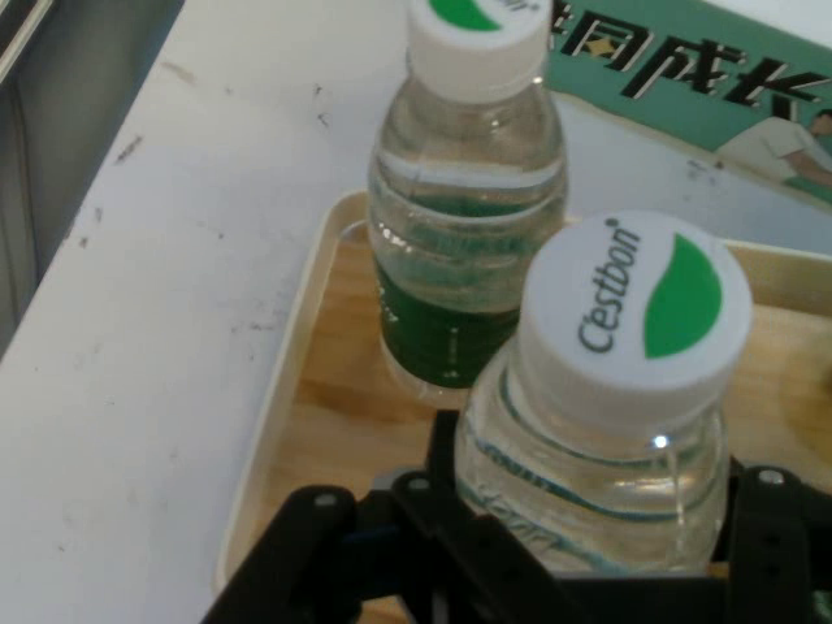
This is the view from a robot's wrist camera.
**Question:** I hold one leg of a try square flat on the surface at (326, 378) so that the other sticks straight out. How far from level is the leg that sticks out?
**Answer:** about 89 deg

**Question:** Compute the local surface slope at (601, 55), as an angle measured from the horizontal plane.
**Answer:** about 89 deg

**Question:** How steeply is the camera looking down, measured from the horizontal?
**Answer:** about 63 deg

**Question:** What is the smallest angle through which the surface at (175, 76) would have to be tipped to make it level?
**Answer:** about 0 deg

